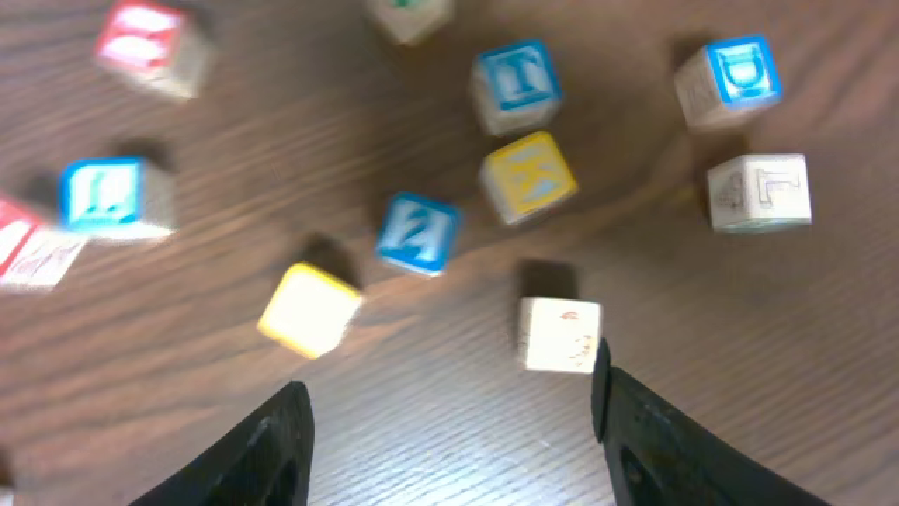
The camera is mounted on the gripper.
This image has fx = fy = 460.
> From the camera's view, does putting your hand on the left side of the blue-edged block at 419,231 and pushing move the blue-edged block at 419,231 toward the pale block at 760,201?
yes
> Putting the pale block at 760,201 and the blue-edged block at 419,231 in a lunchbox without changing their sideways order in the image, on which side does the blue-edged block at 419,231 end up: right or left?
left
